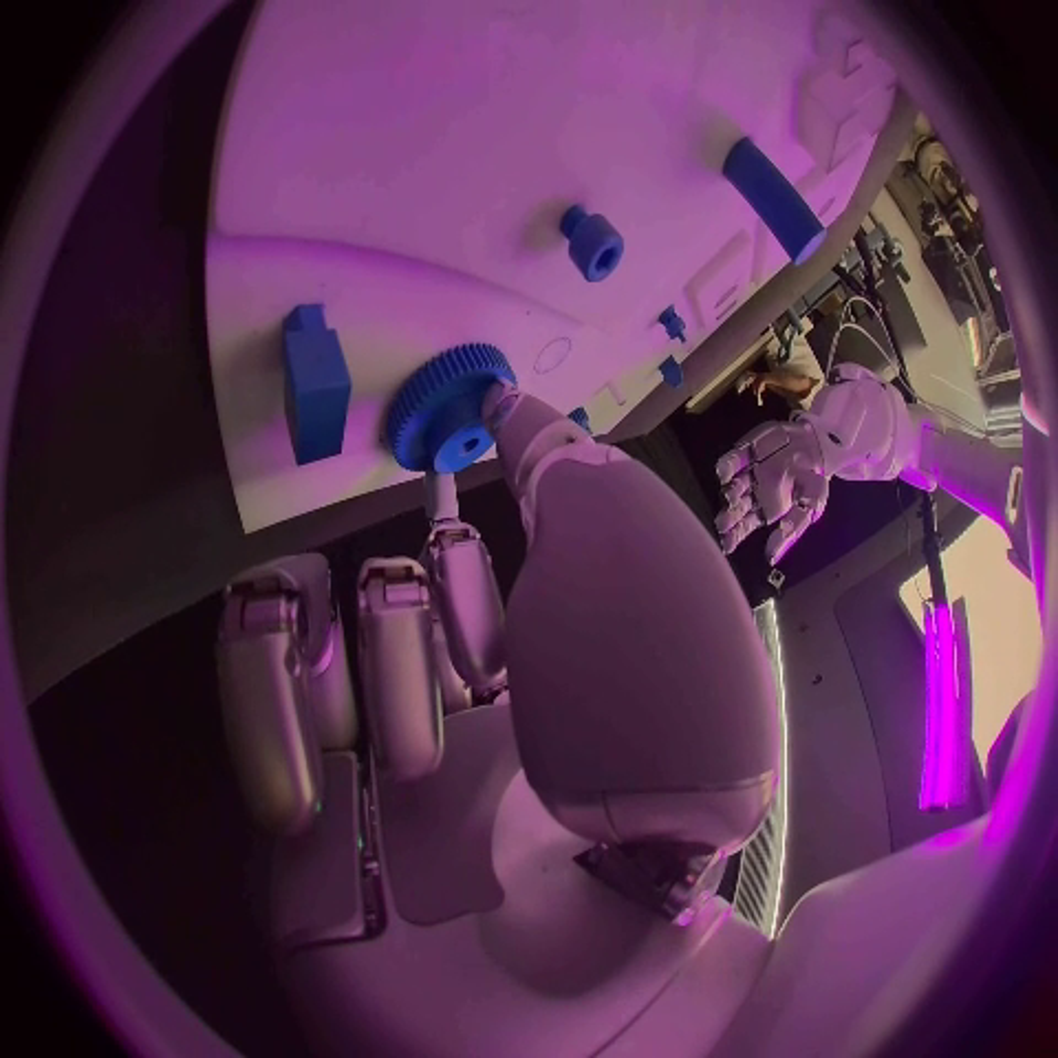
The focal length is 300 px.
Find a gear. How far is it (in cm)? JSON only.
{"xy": [448, 408], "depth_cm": 11.1}
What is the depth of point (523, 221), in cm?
5.9
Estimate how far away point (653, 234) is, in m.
0.086
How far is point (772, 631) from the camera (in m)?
2.118
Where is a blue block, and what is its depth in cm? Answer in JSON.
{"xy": [314, 378], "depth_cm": 4.9}
